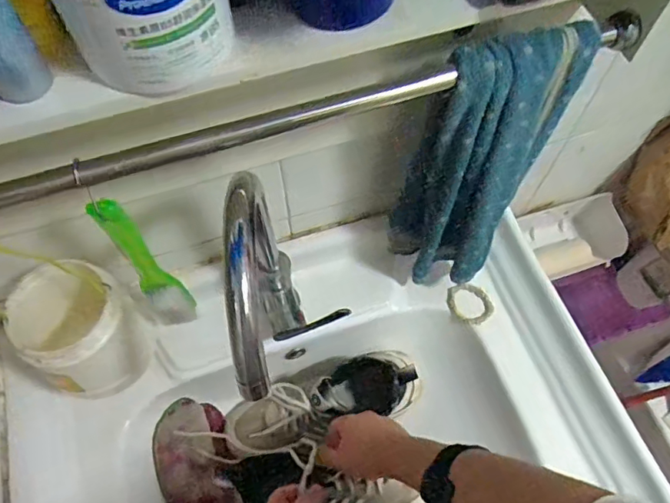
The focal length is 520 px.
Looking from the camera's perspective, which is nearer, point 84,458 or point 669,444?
point 84,458

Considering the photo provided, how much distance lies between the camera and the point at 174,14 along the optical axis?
0.263 metres

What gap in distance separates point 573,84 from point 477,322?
1.141 feet

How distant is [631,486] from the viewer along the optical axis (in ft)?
1.889

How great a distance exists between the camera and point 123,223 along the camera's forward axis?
1.429ft

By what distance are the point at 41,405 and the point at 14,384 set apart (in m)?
0.041

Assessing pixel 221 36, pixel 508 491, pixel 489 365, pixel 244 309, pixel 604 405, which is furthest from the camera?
pixel 489 365

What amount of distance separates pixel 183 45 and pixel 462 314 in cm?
53.1

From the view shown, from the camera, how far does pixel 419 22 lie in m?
0.337

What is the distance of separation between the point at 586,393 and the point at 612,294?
354 mm

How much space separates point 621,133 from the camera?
1.067m

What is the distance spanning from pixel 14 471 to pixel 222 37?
0.543 m

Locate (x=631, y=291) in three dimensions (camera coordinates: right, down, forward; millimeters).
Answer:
(540, 73, 947)

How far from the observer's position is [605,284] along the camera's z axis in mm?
909

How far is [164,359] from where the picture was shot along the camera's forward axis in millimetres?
668

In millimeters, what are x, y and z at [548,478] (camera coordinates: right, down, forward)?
(154, 163, 374)

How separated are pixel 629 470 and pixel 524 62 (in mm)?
466

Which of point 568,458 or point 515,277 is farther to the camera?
point 515,277

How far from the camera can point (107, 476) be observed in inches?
24.23

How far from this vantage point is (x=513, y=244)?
70.6cm

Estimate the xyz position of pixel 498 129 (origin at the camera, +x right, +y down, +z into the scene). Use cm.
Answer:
(14.4, -10.7, 45.7)

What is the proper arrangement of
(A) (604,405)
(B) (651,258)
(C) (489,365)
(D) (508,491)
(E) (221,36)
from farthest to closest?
(B) (651,258) → (C) (489,365) → (A) (604,405) → (D) (508,491) → (E) (221,36)
